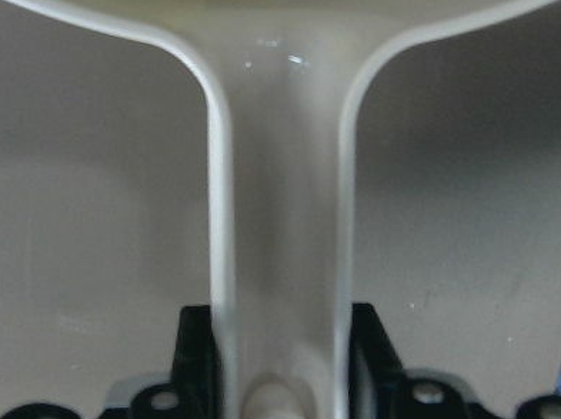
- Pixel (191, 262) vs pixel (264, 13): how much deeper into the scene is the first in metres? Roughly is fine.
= 0.06
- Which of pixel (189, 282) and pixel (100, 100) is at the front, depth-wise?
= pixel (100, 100)
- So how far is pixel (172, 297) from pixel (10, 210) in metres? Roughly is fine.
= 0.06
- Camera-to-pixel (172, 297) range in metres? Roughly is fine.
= 0.23
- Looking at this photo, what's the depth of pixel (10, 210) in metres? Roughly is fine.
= 0.21
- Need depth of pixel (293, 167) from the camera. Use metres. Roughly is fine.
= 0.16
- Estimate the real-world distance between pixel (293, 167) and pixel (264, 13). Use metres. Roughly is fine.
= 0.04
